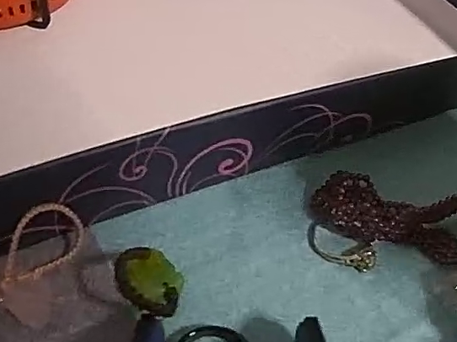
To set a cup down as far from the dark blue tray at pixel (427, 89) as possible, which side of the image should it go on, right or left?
Left

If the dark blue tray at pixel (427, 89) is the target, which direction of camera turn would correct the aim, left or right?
Right

